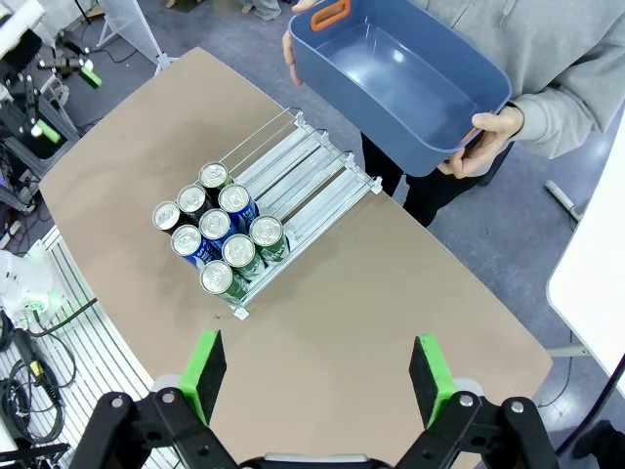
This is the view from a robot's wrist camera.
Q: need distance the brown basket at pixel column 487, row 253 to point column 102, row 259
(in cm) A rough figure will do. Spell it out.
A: not in this picture
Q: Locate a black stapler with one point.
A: not visible
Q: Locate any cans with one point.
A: column 220, row 239
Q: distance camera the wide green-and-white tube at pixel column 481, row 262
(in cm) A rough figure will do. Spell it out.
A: not in view
